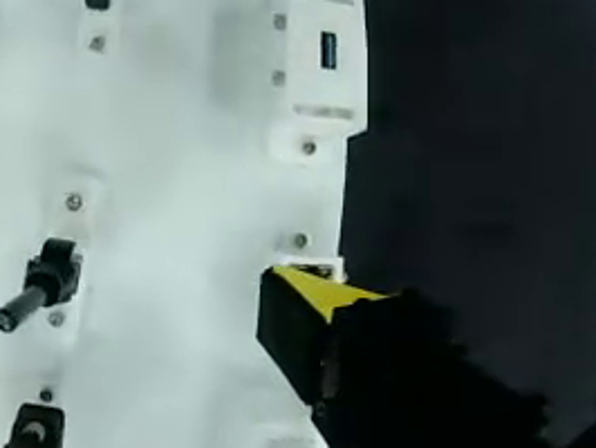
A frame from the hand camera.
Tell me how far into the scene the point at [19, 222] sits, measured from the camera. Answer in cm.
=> About 13.4 cm.
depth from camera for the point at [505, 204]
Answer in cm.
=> About 20.6 cm.
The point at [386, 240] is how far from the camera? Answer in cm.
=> About 18.4 cm.
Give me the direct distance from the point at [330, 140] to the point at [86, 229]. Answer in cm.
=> About 8.8 cm.
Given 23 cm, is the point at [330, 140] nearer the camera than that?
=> Yes.
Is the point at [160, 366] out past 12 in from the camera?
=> No.
